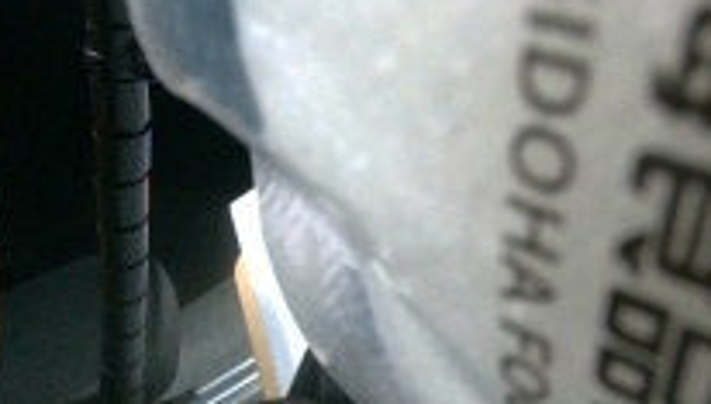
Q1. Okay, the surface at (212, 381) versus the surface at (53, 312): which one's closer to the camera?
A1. surface at (53, 312)

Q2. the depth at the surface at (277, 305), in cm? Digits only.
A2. 34.9

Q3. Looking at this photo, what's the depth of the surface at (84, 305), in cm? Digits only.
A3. 30.6

